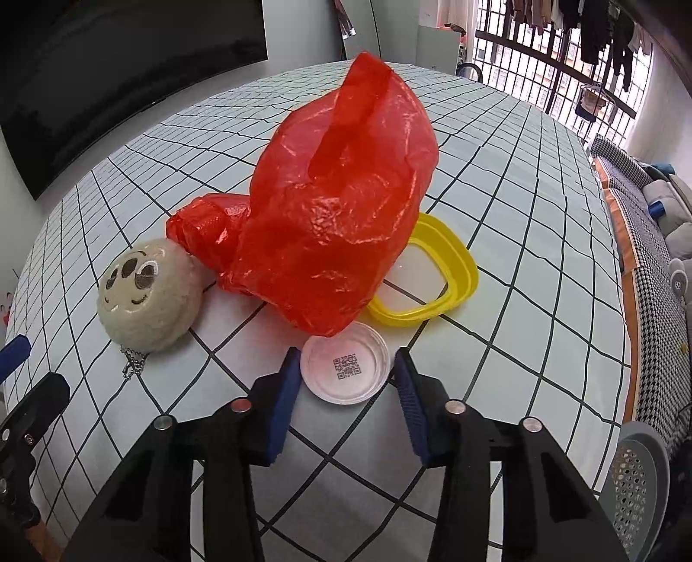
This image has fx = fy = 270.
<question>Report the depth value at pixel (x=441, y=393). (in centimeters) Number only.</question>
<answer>8.6</answer>
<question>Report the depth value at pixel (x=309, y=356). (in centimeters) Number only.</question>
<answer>12.5</answer>
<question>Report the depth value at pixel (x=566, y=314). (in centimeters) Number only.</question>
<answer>13.7</answer>
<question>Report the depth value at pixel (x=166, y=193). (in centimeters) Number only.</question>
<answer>21.4</answer>
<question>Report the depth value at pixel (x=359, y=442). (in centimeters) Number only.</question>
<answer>10.5</answer>
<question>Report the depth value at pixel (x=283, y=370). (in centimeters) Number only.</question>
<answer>10.2</answer>
